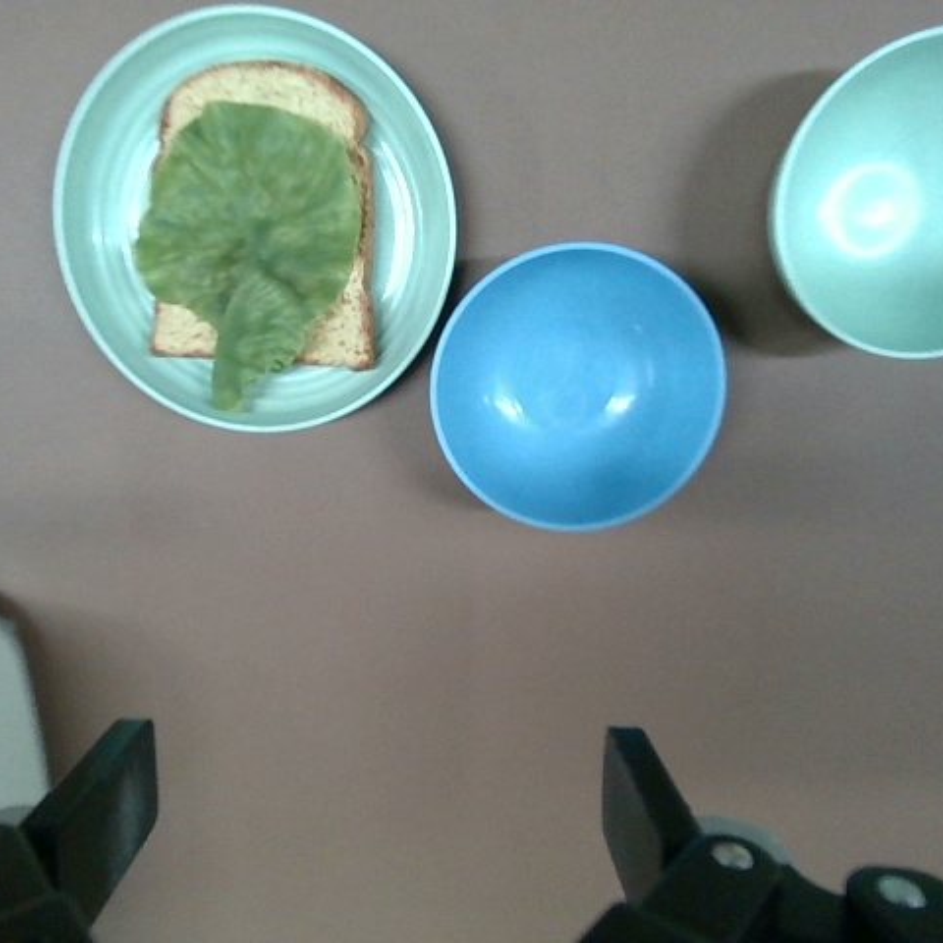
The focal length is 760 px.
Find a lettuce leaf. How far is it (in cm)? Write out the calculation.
Location: (250, 226)
Opposite edges: (152, 188), (329, 306)
Apparent size = sqrt((329 - 152)**2 + (306 - 188)**2) = 213 px
Real size ~ 10.2 cm
Distance from the camera = focal length * real size / apparent size = 760 * 10.2 / 213 = 36.4 cm
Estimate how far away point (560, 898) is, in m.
0.488
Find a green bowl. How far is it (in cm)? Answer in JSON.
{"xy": [914, 177], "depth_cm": 35.9}
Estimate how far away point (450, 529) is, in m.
0.430
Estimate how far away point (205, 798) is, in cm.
48.5
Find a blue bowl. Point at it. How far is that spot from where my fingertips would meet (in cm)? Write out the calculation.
Where the fingertips would meet: at (380, 767), depth ~ 16.4 cm
Blue bowl: at (576, 372), depth ~ 39.5 cm
Ahead = object depth - fingertip depth = 39.5 - 16.4 = 23.1 cm
Right of the fingertips ~ 8.7 cm
Down from the fingertips ~ -11.8 cm
Distance = sqrt(ahead**2 + right**2 + down**2) = sqrt(23.1**2 + 8.7**2 + (-11.8)**2) = 27.4 cm
